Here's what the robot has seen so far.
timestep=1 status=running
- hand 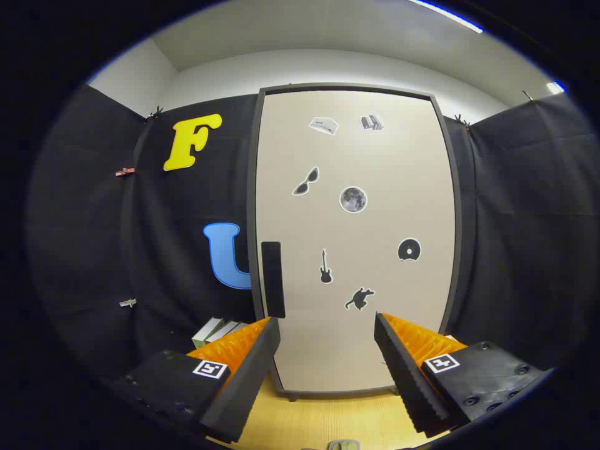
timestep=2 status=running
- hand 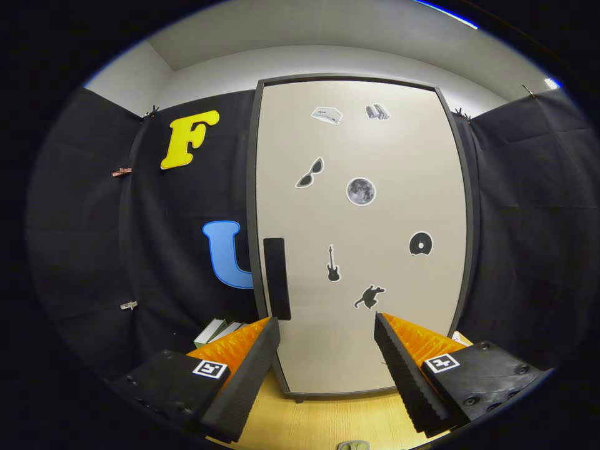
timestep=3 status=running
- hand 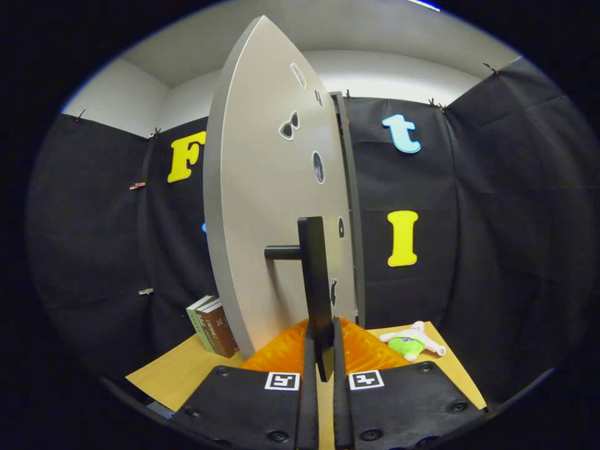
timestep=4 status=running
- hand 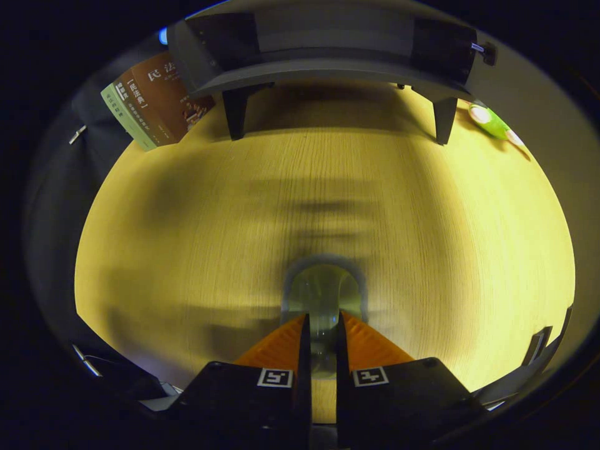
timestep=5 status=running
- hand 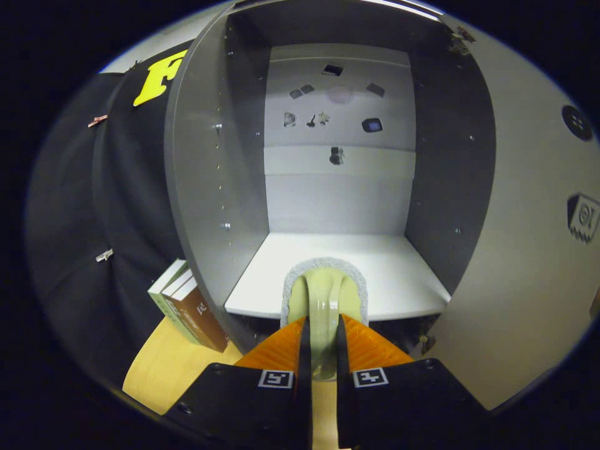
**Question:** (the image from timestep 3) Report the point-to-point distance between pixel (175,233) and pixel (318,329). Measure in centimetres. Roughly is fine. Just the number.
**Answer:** 99

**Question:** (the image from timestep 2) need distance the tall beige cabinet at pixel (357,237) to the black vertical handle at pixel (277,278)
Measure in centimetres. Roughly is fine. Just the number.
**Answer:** 13

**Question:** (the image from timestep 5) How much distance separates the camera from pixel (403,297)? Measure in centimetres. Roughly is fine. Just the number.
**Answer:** 26

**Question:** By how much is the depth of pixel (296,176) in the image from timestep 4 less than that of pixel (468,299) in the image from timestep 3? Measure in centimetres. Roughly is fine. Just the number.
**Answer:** 50

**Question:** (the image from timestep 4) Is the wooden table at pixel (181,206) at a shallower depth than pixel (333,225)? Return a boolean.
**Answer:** false

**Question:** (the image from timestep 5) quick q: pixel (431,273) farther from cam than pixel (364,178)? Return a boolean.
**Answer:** false

